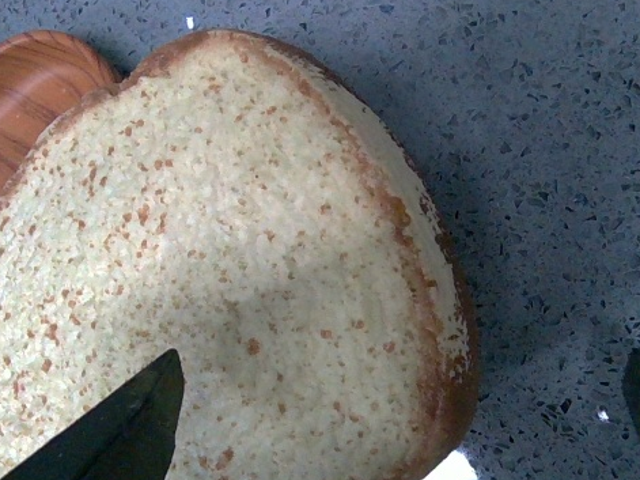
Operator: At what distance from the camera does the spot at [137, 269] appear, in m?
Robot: 0.118 m
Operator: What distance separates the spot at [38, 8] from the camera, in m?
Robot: 0.179 m
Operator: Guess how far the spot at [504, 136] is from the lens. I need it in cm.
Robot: 12.5 cm
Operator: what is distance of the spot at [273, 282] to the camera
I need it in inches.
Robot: 4.0 in
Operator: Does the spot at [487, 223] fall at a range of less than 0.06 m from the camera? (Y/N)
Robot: N
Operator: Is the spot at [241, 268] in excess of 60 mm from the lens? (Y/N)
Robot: Y
